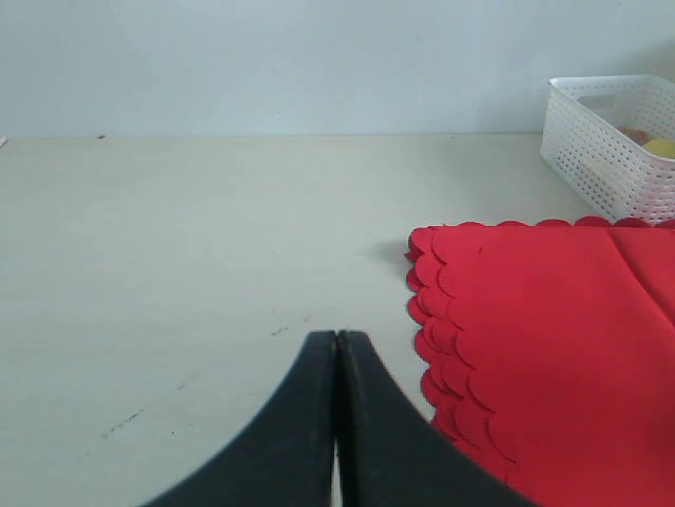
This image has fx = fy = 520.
From where the picture was taken, pixel 58,387 is about 35.0 cm away.
Pixel 601,323 has a depth from the camera of 38.7 cm.
Pixel 417,352 lies at roughly 37.6 cm from the camera.
From the viewpoint of this photo, pixel 107,156 is 62.6 cm away.
Between pixel 101,435 and pixel 480,41, the one closer to the camera is pixel 101,435.
The estimated depth of pixel 510,78 from the camera is 66.1 cm.
The distance separating pixel 510,78 and pixel 107,156 is roughly 50.7 cm.
Measured point to point, pixel 417,352 and pixel 101,435 are 21.3 cm apart.
